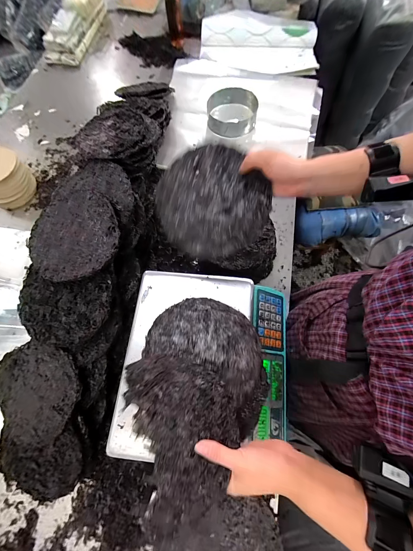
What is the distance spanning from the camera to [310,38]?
1.04m

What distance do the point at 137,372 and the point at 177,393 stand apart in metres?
0.07

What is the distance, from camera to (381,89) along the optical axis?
1315mm

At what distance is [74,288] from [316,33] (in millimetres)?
1483

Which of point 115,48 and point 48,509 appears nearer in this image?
point 48,509

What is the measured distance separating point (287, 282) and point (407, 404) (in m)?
0.44

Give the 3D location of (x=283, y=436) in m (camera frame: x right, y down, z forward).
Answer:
(0.144, 0.302, 0.431)

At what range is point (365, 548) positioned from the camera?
222 millimetres

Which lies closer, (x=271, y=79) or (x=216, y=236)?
(x=216, y=236)

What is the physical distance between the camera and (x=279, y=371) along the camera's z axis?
47.1 cm

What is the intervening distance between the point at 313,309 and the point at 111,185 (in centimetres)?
50.5

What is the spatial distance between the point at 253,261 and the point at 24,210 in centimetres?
76.2

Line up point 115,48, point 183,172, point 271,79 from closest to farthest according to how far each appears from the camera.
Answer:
1. point 183,172
2. point 271,79
3. point 115,48

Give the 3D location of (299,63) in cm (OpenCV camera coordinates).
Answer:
(39.8, -90.4, 97.8)

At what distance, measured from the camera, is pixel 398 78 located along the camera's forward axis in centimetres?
132.2

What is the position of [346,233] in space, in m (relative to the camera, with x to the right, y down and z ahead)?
(0.582, -0.176, 0.955)

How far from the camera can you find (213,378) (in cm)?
35.3

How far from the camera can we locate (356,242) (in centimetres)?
147.0

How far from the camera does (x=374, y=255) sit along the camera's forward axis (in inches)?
55.19

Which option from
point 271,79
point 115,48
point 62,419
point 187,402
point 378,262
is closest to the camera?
point 187,402

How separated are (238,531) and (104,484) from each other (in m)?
0.30

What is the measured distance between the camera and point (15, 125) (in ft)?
2.97

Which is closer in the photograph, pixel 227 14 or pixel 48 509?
pixel 48 509
